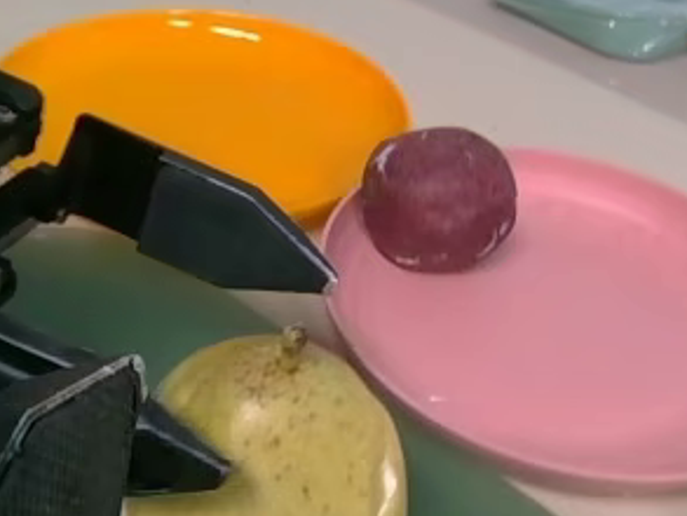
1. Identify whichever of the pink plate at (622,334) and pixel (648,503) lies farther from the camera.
The pink plate at (622,334).
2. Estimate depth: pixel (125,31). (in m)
0.49m.
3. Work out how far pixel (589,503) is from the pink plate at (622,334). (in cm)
9cm.
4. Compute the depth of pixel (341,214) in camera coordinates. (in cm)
36cm.
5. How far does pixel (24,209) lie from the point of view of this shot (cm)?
22cm.
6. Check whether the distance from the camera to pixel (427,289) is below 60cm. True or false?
True.
